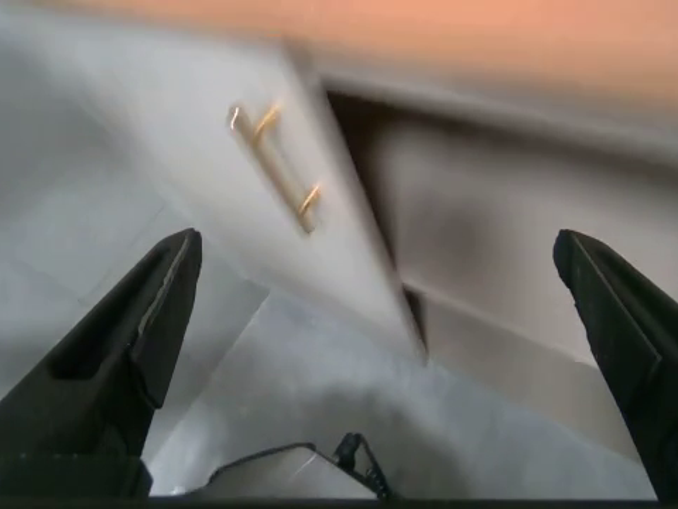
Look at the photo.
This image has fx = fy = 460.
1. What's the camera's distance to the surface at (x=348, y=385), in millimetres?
Approximately 927 millimetres.
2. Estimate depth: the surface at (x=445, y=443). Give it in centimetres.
Approximately 82.3 centimetres.
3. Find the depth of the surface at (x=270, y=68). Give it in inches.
Approximately 11.6 inches.
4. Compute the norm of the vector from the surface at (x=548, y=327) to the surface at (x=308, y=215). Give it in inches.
Approximately 10.3 inches.
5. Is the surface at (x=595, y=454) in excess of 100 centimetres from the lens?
Nope.
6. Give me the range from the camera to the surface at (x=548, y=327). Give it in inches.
Approximately 17.9 inches.
